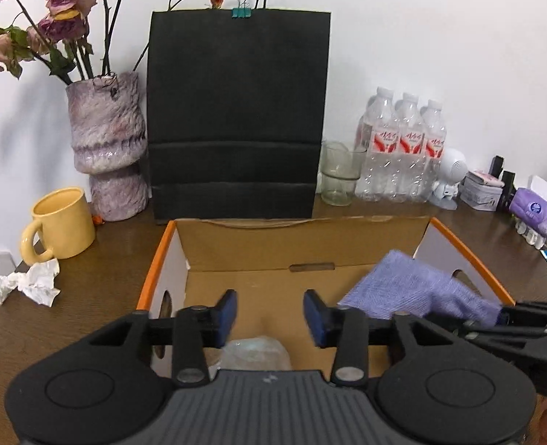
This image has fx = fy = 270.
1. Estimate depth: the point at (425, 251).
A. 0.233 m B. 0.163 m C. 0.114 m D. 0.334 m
D
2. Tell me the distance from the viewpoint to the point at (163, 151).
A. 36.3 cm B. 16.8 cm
A
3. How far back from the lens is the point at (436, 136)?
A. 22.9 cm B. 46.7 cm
B
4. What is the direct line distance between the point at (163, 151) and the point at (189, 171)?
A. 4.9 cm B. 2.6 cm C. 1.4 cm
A
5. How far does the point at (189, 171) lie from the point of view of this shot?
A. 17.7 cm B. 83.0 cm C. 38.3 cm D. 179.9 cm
C
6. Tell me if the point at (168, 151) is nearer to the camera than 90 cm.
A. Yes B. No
A
